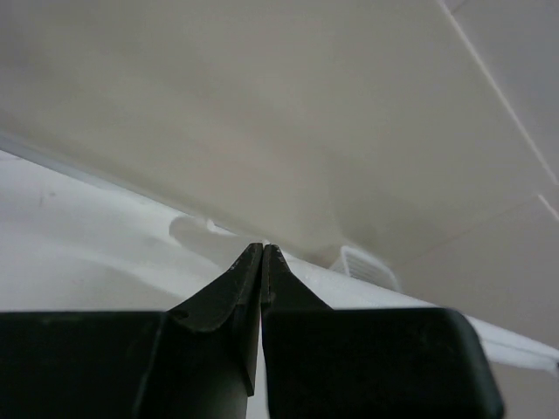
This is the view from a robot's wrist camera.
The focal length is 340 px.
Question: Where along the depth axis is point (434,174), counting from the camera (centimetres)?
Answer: Close to 67.9cm.

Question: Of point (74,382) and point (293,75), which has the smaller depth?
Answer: It's point (74,382).

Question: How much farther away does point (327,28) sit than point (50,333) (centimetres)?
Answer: By about 40.4cm.

